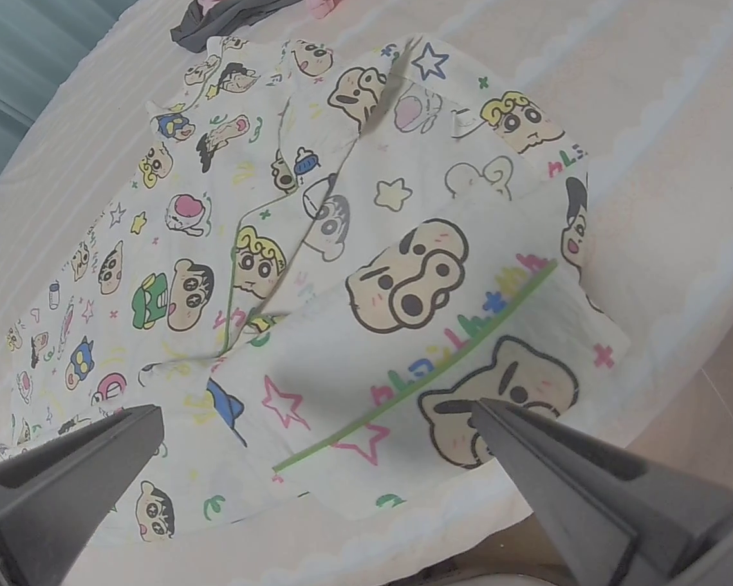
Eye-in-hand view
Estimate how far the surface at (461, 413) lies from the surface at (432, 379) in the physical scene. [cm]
1.7 centimetres.

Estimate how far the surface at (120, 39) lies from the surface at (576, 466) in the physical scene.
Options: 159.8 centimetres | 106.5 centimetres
106.5 centimetres

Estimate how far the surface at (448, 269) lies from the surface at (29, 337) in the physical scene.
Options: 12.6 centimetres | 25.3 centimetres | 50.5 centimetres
50.5 centimetres

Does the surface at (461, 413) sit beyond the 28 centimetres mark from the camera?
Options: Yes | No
No

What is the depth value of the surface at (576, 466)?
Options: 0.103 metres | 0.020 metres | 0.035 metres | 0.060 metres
0.060 metres

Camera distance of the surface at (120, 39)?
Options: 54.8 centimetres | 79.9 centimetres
54.8 centimetres

